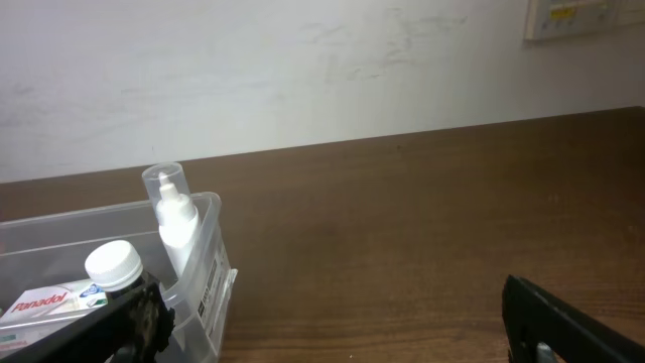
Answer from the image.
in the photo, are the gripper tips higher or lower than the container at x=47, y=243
lower
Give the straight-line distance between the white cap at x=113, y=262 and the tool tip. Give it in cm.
18 cm
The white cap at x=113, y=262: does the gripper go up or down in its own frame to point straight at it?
down
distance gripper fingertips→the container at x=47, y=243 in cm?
35 cm
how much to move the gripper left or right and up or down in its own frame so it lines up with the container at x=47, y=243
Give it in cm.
left: 27 cm, down: 12 cm
